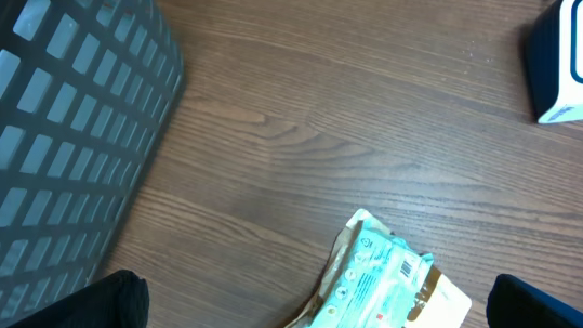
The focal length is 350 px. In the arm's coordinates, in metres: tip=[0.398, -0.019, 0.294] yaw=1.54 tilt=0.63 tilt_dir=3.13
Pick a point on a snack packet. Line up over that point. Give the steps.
Snack packet: pixel (387, 307)
Spot straight below the gripper: (313, 245)
Offset right in the picture ~ 0.071 m
Offset up in the picture ~ -0.055 m
Picture right, in the arm's axes = (cos(yaw), sin(yaw)) = (cos(1.54), sin(1.54)) = (0.031, 1.000)
Picture up, in the arm's axes = (-sin(yaw), cos(yaw)) = (-1.000, 0.031)
Move = offset right * picture right + offset up * picture up = 0.071 * (0.031, 1.000) + (-0.055) * (-1.000, 0.031) = (0.057, 0.069) m
Goal = tip + move = (0.398, -0.019) + (0.057, 0.069) = (0.455, 0.050) m
Distance to move = sqrt(0.057**2 + 0.069**2) = 0.089 m
Lined up to begin with (within 0.02 m)? 0.089 >= 0.02, so no
